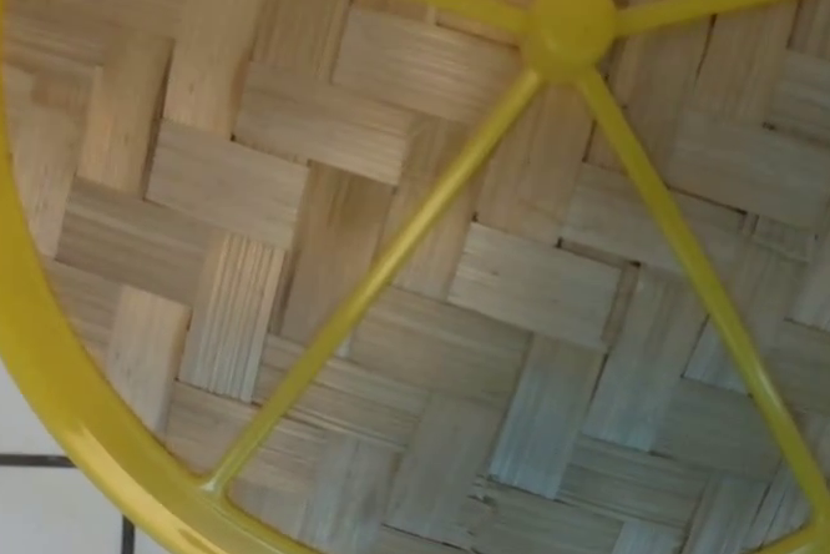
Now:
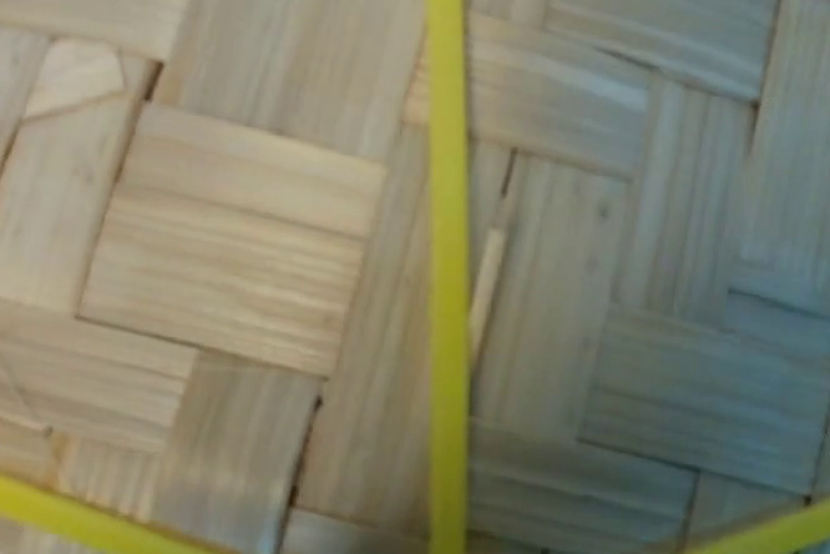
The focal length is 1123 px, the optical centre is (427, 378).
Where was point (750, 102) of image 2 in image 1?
out of view
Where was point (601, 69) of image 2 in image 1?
out of view
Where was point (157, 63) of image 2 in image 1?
out of view
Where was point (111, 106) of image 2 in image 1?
out of view
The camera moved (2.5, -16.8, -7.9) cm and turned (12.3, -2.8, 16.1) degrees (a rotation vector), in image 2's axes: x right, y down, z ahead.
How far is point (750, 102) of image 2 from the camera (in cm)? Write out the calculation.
Same point in image 1: out of view, so can't triangulate
Estimated depth ≈ 14.3 cm
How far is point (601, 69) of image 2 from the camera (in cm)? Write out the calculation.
Same point in image 1: out of view, so can't triangulate
Estimated depth ≈ 14.2 cm
